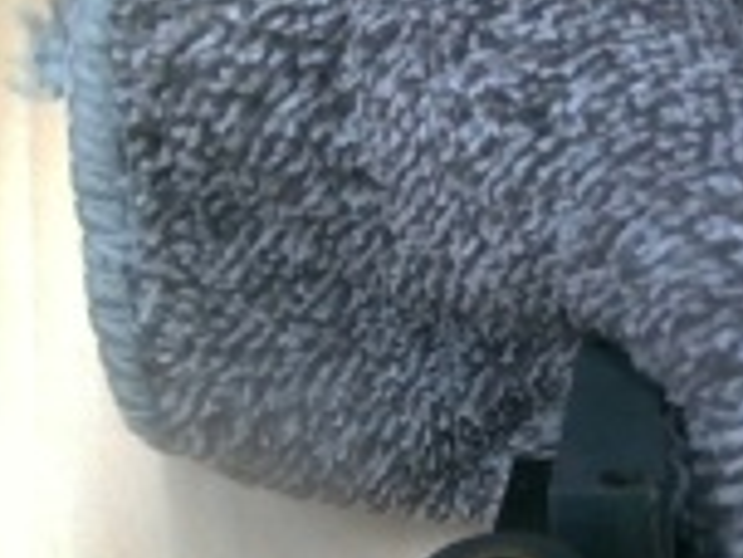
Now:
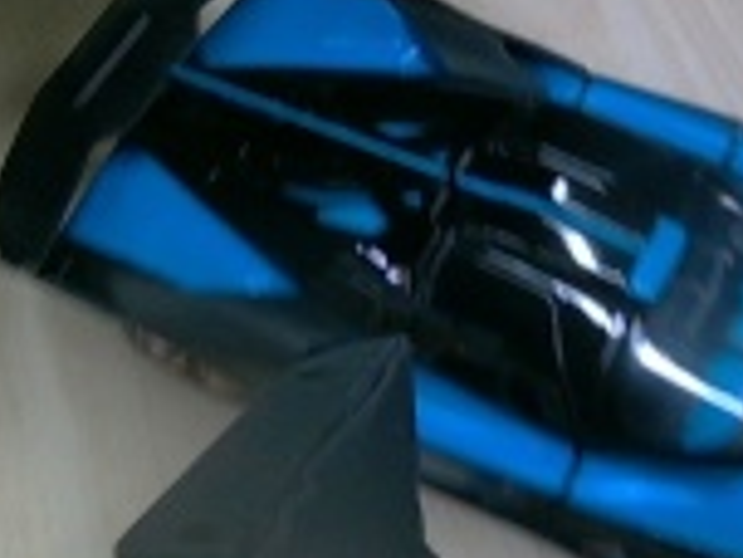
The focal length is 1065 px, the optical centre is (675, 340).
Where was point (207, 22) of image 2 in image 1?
out of view
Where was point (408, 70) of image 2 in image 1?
out of view
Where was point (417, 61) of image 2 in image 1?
out of view
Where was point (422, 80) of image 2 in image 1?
out of view
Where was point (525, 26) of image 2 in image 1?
out of view
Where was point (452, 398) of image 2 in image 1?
out of view
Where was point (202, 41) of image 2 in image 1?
out of view
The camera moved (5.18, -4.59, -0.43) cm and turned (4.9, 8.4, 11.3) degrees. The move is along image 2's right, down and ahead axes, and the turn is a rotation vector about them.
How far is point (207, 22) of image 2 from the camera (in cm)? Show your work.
In image 1: out of view, so can't triangulate
Estimated depth: about 15.3 cm
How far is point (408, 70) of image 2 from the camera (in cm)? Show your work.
In image 1: out of view, so can't triangulate
Estimated depth: about 15.1 cm
